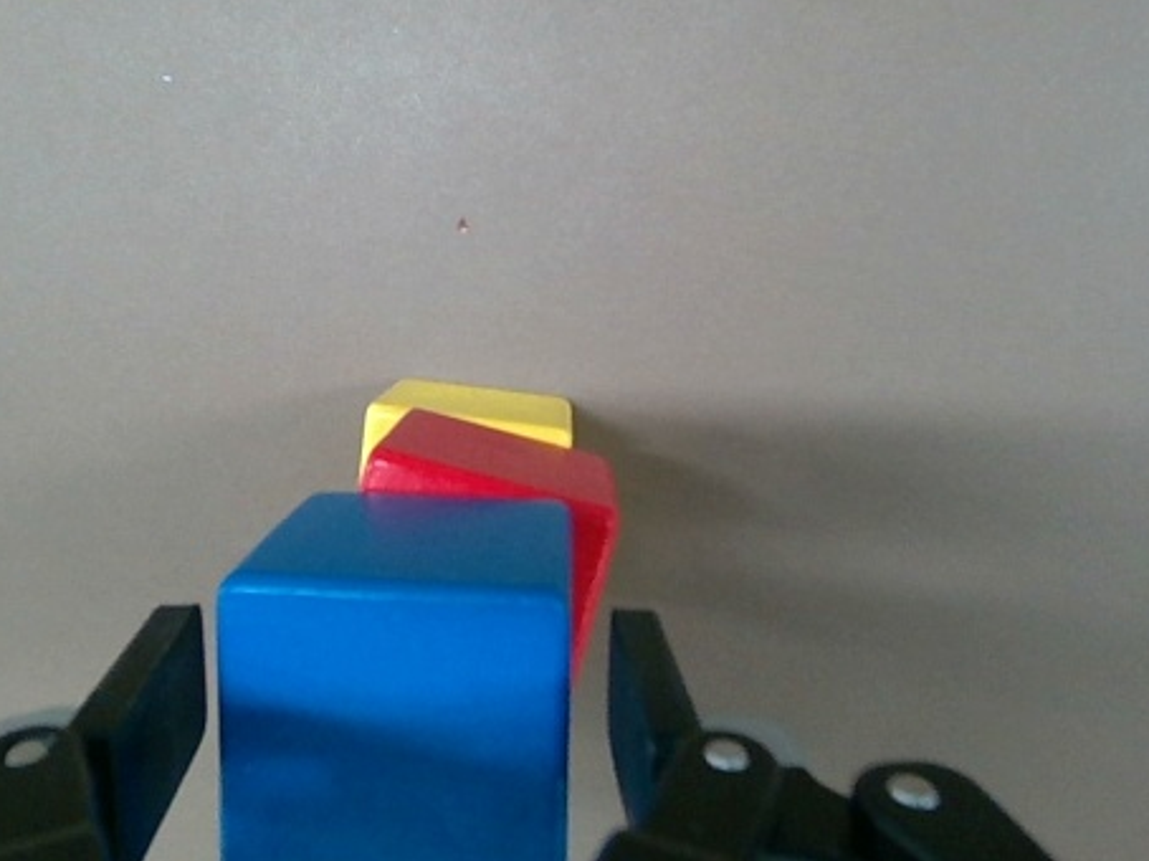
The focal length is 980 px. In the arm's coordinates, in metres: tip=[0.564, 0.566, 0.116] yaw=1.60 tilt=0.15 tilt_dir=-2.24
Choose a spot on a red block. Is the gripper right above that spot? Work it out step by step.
Red block: pixel (441, 459)
Where the gripper would land: (415, 656)
Error right in the image ≈ 0.002 m
Error up in the image ≈ 0.030 m
Image right, in the arm's axes = (cos(yaw), sin(yaw)) = (cos(1.60), sin(1.60)) = (-0.029, 1.000)
Image up, in the arm's axes = (-sin(yaw), cos(yaw)) = (-1.000, -0.029)
Move = error right × image right + error up × image up = 0.002 × (-0.029, 1.000) + 0.030 × (-1.000, -0.029) = (-0.030, 0.001) m
New position = tip + move = (0.564, 0.566) + (-0.030, 0.001) = (0.534, 0.567) m
Distance to move = √((-0.030)² + 0.001²) = 0.030 m
Lined up (within 0.02 m)? 0.030 ≥ 0.02, so no
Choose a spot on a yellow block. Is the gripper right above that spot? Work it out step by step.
Yellow block: pixel (537, 416)
Where the gripper would land: (415, 656)
Error right in the image ≈ 0.017 m
Error up in the image ≈ 0.028 m
Image right, in the arm's axes = (cos(yaw), sin(yaw)) = (cos(1.60), sin(1.60)) = (-0.029, 1.000)
Image up, in the arm's axes = (-sin(yaw), cos(yaw)) = (-1.000, -0.029)
Move = error right × image right + error up × image up = 0.017 × (-0.029, 1.000) + 0.028 × (-1.000, -0.029) = (-0.028, 0.016) m
New position = tip + move = (0.564, 0.566) + (-0.028, 0.016) = (0.536, 0.582) m
Distance to move = √((-0.028)² + 0.016²) = 0.032 m
Lined up (within 0.02 m)? 0.032 ≥ 0.02, so no
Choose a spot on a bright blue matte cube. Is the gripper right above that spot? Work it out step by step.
Bright blue matte cube: pixel (391, 631)
Where the gripper would land: (415, 656)
Error right in the image ≈ 0.002 m
Error up in the image ≈ 0.016 m
Image right, in the arm's axes = (cos(yaw), sin(yaw)) = (cos(1.60), sin(1.60)) = (-0.029, 1.000)
Image up, in the arm's axes = (-sin(yaw), cos(yaw)) = (-1.000, -0.029)
Move = error right × image right + error up × image up = 0.002 × (-0.029, 1.000) + 0.016 × (-1.000, -0.029) = (-0.016, 0.002) m
New position = tip + move = (0.564, 0.566) + (-0.016, 0.002) = (0.548, 0.568) m
Distance to move = √((-0.016)² + 0.002²) = 0.016 m
Lined up (within 0.02 m)? 0.016 < 0.02, so yes
